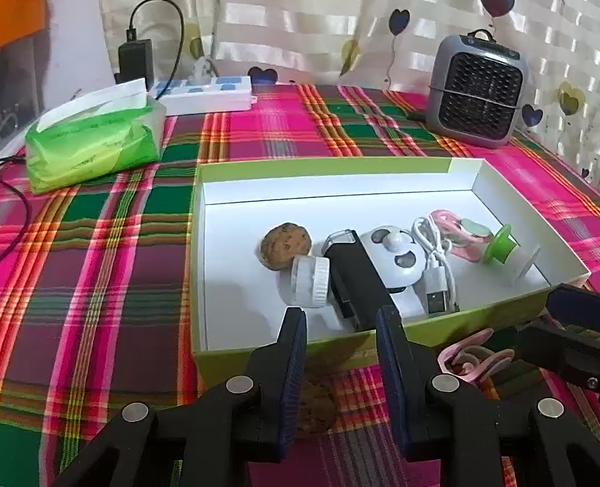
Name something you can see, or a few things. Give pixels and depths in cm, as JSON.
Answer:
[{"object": "heater", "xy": [478, 89], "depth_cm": 33.9}, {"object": "walnut", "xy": [285, 244], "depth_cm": 19.5}, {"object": "box", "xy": [317, 167], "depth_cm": 24.9}]

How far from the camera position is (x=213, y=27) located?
0.42 metres

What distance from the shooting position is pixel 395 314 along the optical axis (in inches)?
4.40

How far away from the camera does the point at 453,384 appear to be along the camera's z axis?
0.07 meters

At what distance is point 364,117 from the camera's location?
40.5 centimetres

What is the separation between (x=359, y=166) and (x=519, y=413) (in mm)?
216

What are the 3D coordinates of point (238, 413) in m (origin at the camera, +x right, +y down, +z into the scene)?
(-0.015, 0.040, 0.074)

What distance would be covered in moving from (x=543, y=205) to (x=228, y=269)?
0.31 metres

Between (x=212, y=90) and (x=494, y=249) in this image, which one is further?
(x=212, y=90)

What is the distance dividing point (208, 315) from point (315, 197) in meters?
0.13

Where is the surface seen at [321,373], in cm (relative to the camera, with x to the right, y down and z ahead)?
(0.9, 6.2, 15.7)

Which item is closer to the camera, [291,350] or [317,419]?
[291,350]

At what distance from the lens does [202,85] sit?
1.330 feet

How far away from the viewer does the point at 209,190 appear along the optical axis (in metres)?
0.24

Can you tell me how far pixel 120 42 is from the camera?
40.0 centimetres

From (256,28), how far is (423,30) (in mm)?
258

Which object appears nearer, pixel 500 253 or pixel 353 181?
pixel 500 253

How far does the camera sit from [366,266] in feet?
0.59
